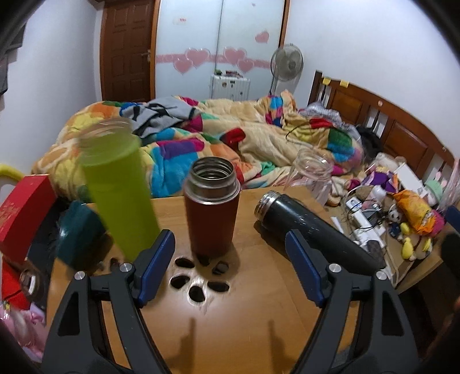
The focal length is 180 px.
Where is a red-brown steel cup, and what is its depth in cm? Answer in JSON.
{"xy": [211, 207], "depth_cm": 17.0}
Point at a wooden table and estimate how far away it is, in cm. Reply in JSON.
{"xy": [236, 311], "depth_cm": 17.3}
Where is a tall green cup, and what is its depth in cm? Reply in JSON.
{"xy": [118, 190], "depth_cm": 12.6}
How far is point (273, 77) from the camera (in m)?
1.92
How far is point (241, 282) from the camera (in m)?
0.21
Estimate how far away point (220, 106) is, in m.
1.00
